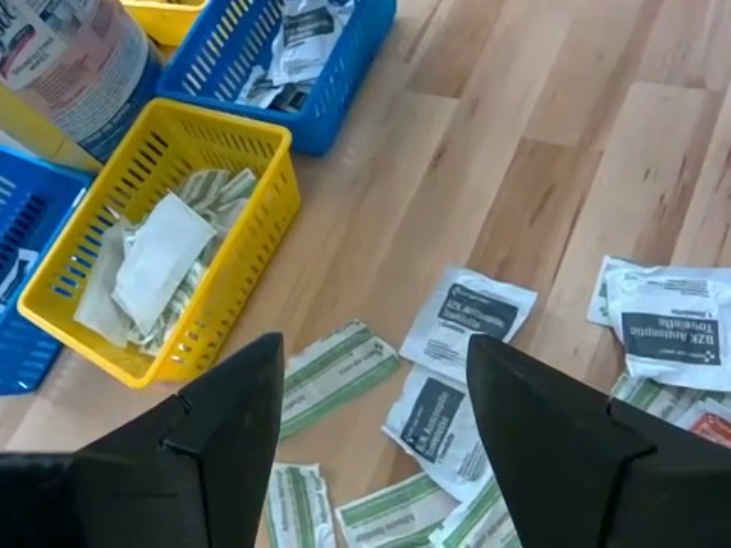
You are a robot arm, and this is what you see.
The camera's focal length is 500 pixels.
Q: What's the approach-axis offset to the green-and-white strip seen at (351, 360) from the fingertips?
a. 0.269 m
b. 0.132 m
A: b
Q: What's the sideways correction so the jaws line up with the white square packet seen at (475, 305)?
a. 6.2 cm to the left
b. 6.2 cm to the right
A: b
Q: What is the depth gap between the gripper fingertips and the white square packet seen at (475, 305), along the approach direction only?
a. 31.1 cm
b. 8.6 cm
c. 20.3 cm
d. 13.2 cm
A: d
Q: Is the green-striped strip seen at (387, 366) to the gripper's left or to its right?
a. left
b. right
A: b
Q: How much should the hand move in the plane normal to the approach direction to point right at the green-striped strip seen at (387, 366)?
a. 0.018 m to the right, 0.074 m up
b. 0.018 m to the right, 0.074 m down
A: b
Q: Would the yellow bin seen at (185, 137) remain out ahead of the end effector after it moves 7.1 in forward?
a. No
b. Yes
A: b
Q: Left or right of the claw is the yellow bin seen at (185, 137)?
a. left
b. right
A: a
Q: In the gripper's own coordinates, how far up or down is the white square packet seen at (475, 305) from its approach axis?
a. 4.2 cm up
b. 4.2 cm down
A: b
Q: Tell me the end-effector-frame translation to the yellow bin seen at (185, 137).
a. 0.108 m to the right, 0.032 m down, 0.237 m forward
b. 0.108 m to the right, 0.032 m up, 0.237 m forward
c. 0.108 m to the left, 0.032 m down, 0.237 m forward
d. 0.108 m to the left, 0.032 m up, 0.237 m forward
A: d
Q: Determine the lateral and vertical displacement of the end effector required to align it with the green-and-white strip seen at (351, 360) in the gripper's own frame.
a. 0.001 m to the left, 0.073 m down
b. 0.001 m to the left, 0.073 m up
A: a
